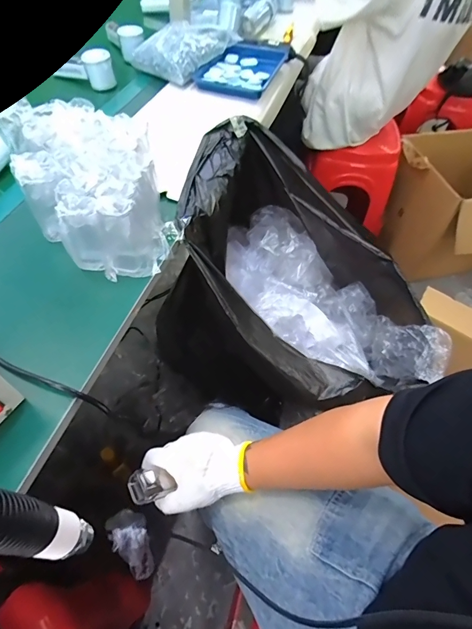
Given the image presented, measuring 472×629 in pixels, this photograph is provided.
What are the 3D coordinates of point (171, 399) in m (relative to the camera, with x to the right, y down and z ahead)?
(-0.179, 0.235, 1.010)

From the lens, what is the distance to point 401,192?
1.369 metres

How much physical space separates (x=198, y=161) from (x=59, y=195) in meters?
0.280

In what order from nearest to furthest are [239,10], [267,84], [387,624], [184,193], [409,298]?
[387,624], [184,193], [409,298], [267,84], [239,10]

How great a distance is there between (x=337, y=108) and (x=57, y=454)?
4.113 ft

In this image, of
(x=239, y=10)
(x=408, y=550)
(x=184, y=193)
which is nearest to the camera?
(x=408, y=550)

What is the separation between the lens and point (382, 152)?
3.925 ft

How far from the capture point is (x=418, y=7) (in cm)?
88.1

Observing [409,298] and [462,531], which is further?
[409,298]

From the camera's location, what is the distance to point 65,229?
0.448 metres

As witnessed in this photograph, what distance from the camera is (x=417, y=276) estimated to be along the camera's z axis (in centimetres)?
147.7

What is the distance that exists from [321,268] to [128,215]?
533 millimetres

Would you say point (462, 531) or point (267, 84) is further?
point (267, 84)

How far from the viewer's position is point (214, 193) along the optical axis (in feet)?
2.041

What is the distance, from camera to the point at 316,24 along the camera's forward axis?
1.001m

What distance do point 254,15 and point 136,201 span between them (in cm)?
89.2

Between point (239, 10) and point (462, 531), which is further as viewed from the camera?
point (239, 10)

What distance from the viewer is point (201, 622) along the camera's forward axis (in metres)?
0.856

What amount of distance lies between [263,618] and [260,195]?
0.823 metres

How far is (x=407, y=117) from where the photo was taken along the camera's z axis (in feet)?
5.469

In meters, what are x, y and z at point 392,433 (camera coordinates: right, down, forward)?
(0.148, 0.112, 0.344)

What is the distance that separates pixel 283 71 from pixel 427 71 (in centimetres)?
44.6

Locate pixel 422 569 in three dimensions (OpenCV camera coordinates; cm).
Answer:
(13.0, 17.8, 25.5)
